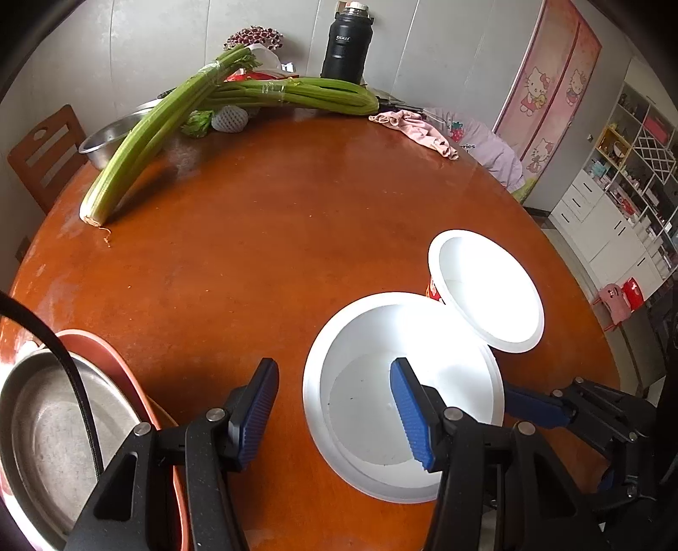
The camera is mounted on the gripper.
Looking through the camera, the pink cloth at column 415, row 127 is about 0.429 metres away.
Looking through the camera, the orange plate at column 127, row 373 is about 0.094 metres away.
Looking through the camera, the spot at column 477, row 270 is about 0.206 metres away.
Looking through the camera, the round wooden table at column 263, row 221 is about 0.236 metres away.
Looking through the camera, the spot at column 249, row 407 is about 0.083 metres away.
